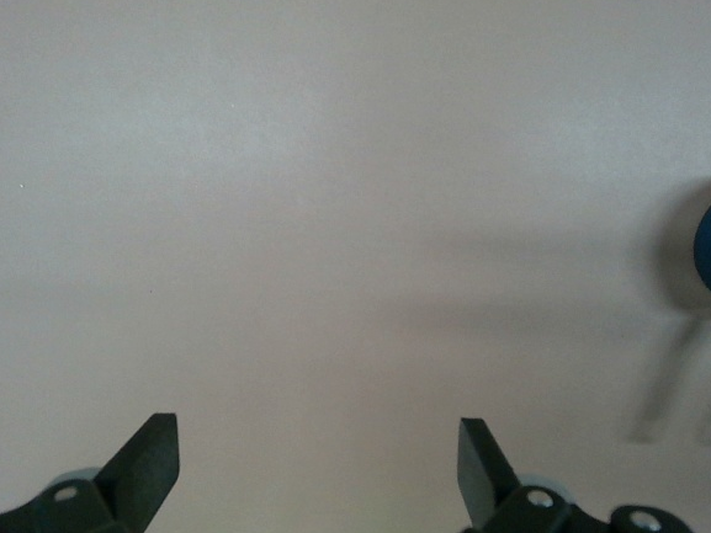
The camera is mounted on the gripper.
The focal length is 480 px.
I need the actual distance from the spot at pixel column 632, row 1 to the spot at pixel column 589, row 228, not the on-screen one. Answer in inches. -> 10.2 in
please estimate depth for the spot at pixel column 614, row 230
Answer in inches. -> 23.0 in
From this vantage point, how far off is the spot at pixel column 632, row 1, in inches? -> 21.3 in
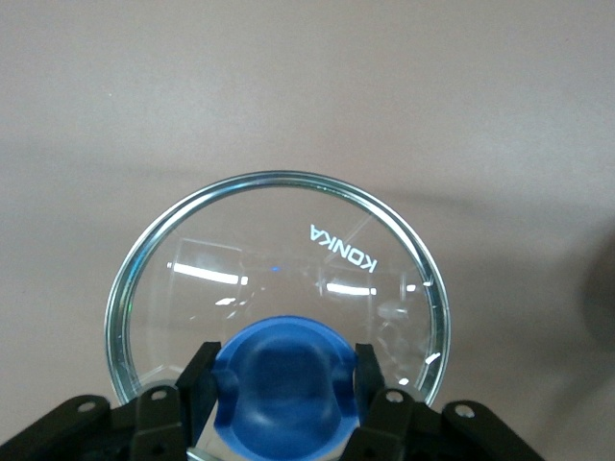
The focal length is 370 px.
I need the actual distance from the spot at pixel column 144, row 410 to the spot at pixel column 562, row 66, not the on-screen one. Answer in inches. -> 17.6 in
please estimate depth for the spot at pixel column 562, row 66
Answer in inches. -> 14.3 in
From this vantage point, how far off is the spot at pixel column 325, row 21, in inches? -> 14.3 in
